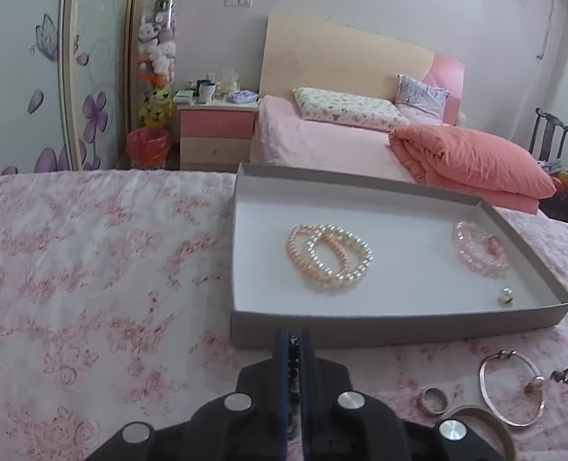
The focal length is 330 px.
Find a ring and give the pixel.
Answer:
(433,399)

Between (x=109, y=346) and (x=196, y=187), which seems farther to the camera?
(x=196, y=187)

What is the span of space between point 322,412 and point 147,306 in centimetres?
17.8

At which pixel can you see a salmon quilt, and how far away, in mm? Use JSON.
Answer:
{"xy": [470, 159], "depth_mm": 1113}

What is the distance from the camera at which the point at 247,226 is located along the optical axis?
0.307 meters

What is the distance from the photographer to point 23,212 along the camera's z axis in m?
0.282

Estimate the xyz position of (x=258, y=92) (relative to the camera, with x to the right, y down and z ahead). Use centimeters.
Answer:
(-16.9, -90.2, 201.2)

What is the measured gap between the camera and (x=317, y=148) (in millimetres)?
1382

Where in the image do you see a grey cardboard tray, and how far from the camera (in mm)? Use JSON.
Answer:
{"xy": [401, 322], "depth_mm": 194}

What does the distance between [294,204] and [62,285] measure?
0.794 ft

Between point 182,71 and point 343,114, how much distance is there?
3.571ft

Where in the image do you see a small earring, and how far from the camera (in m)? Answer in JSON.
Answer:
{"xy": [505, 296], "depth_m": 0.263}

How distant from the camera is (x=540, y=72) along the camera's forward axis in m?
2.088

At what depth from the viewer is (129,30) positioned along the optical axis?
5.300 feet

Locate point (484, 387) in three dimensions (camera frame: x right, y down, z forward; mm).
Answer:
(146, 111, 186)

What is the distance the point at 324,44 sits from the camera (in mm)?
1874

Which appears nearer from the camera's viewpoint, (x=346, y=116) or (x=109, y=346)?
(x=109, y=346)

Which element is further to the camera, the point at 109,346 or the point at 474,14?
the point at 474,14

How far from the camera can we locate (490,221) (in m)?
0.372

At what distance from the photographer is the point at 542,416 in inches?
6.35

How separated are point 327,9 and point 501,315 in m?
2.207

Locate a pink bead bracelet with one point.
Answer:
(481, 248)

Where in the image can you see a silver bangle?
[510, 389]
